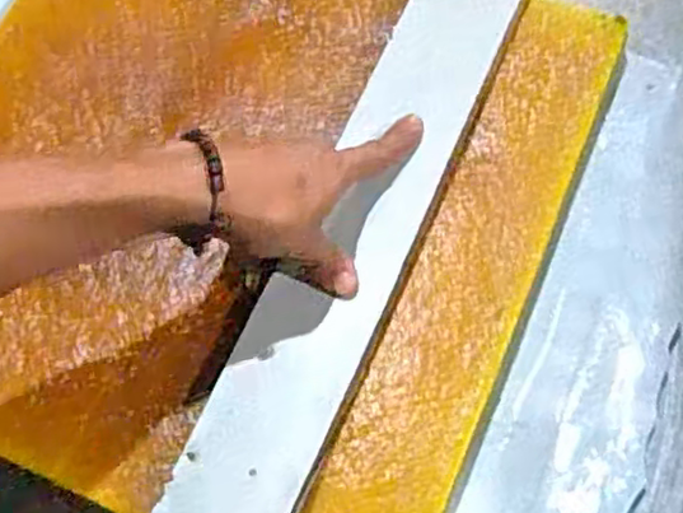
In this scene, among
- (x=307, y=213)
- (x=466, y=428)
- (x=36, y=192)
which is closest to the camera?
(x=36, y=192)

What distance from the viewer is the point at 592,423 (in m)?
0.501

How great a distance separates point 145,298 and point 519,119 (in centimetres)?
27.0

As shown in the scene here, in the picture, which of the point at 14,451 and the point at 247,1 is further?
the point at 247,1

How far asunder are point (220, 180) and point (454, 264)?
0.177 m

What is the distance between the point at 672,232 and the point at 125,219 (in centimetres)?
35.8

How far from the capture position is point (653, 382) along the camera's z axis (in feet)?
1.679

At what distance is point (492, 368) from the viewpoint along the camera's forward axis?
492 millimetres

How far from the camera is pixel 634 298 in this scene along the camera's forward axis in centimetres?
53.6

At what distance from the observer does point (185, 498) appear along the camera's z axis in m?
0.459

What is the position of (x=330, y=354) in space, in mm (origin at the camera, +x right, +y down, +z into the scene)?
(-7, 57, 486)

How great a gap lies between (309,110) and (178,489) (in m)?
0.262

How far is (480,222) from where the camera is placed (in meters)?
0.530

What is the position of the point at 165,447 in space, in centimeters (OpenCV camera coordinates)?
(-10.3, 11.2, 48.9)

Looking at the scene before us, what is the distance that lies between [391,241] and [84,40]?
30.1cm

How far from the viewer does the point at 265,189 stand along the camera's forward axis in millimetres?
424

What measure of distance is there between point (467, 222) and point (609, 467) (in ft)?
0.559

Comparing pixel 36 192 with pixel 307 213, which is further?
pixel 307 213

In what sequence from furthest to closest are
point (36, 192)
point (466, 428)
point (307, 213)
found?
point (466, 428), point (307, 213), point (36, 192)

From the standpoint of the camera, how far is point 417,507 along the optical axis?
0.463 meters

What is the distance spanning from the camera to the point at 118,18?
0.639 metres

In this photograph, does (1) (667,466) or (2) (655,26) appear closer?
(1) (667,466)

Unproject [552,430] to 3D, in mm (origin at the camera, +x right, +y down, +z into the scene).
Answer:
(127, 105, 500)
